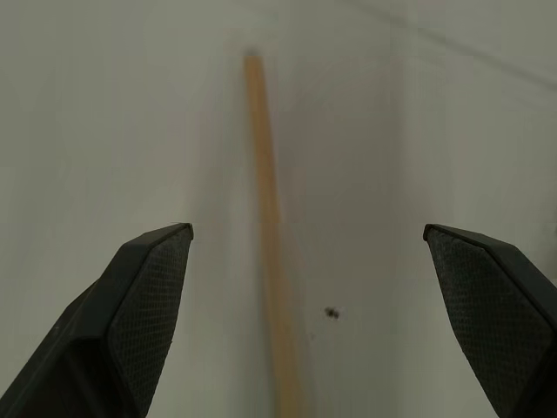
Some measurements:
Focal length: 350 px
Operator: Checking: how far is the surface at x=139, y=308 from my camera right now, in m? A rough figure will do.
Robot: 0.07 metres.
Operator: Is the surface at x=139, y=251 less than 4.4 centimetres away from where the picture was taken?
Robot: No.
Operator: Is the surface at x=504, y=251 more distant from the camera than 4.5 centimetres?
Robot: Yes.
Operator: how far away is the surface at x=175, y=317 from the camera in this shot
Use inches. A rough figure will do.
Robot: 3 inches.
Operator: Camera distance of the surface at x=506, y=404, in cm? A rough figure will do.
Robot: 7 centimetres.
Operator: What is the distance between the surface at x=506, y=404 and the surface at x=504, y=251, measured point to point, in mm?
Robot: 30 millimetres.
